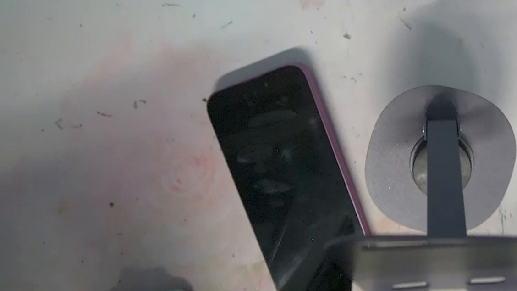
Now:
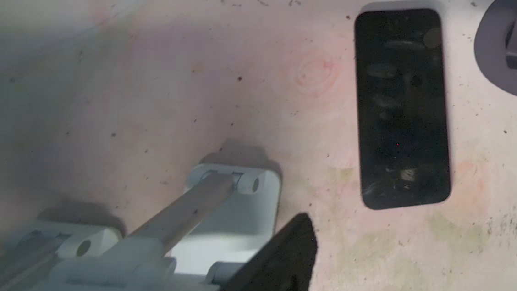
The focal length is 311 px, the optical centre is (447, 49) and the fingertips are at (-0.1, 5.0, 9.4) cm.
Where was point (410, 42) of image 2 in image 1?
[278, 112]
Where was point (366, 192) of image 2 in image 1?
[280, 285]
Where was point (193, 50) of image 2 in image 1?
[50, 190]
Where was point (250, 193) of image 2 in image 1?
out of view
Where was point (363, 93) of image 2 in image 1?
[242, 185]
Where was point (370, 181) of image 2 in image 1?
[281, 272]
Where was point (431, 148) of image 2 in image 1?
[337, 220]
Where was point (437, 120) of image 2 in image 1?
[334, 189]
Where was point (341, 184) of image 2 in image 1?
[256, 279]
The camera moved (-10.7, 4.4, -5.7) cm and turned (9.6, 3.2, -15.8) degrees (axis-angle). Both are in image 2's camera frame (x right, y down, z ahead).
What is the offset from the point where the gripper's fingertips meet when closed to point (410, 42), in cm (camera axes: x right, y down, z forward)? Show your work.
Same point in image 1: (278, 112)
Lens distortion: small
Without the rotation = (278, 112) rotated by (-9.6, -3.2, 15.8) degrees = (229, 116)
Shift in x = 229 - 410 = -181 px
Pixels from centre = 229 - 447 = -218 px
Depth = (focal length × move right - pixels from centre × move ahead) / shift = (311 × (-10.7) - (-218) × (-5.7)) / (-181) = (-3327.7 - 1242.6) / (-181) = -4570.3 / (-181) = 25.3 cm
Right of the camera = (x - centre x) × depth / focal length = (410 - 447) × 25.3 / 311 = -3.0 cm
Down from the camera = (y - centre y) × depth / focal length = (42 - 49) × 25.3 / 311 = -0.6 cm
From the fingertips = (right, down, depth) - fingertips = (-3.0, -0.6, 25.3) - (-0.1, 5.0, 9.4) = (-2.9, -5.6, 15.9) cm
Between the fingers? no
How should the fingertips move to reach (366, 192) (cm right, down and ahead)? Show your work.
Same point in image 1: (280, 285)
Lens distortion: small
Without the rotation = (280, 285) rotated by (-9.6, -3.2, 15.8) degrees = (151, 320)
Shift in x = 151 - 366 = -215 px
Pixels from centre = 151 - 447 = -296 px
Depth = (focal length × move right - pixels from centre × move ahead) / shift = (311 × (-10.7) - (-296) × (-5.7)) / (-215) = (-3327.7 - 1687.2) / (-215) = -5014.9 / (-215) = 23.3 cm
Right of the camera ≈ -6.1 cm
Down from the camera ≈ 10.0 cm
From the fingertips = (right, down, depth) - fingertips = (-6.1, 10.0, 23.3) - (-0.1, 5.0, 9.4) = (-6.0, 5.0, 13.9) cm
Between the fingers? no
